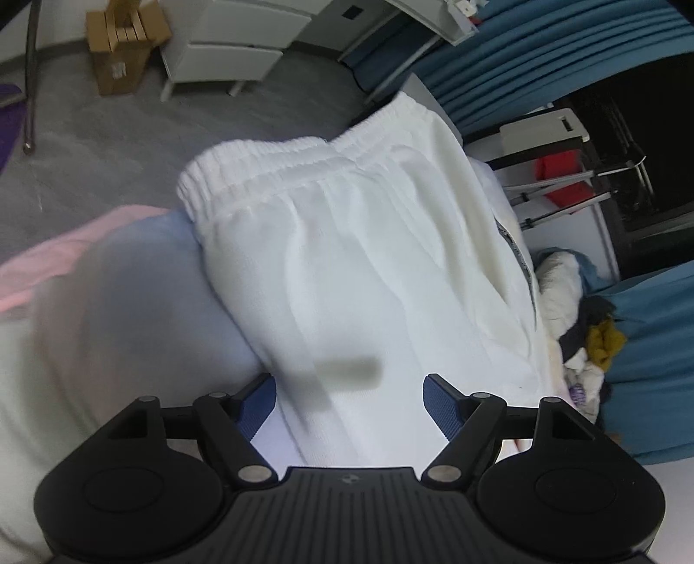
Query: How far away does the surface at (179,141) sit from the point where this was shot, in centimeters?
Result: 87.5 cm
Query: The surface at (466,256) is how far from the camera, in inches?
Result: 12.7 in
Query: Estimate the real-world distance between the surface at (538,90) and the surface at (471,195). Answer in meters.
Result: 1.442 m
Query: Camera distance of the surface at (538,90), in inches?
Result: 45.6 in
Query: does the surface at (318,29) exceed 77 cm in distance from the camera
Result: yes
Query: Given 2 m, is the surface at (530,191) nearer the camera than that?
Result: yes
